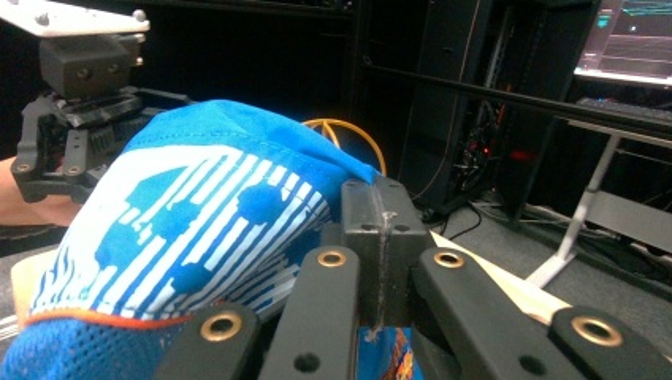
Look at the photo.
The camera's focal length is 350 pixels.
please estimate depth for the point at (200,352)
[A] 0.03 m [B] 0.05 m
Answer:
B
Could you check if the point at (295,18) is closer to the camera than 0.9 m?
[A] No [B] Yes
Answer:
A
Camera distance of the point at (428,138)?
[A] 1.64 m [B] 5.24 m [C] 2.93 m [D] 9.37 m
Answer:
A
